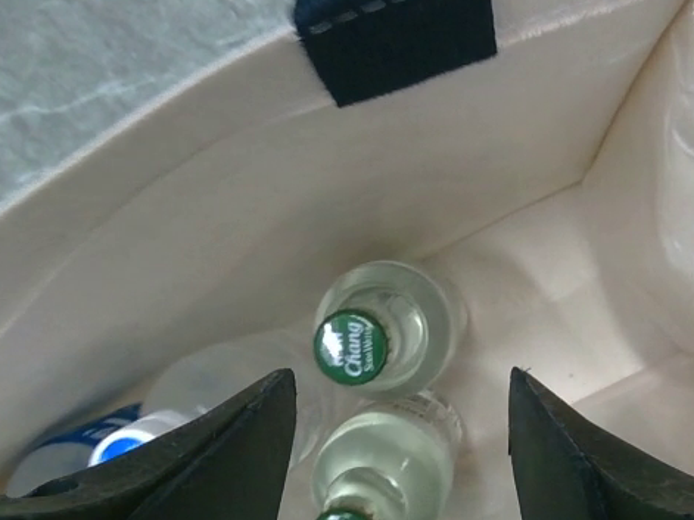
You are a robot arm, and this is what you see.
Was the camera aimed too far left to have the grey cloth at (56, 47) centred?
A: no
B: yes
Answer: A
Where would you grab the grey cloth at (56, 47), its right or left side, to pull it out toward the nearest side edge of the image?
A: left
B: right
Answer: A
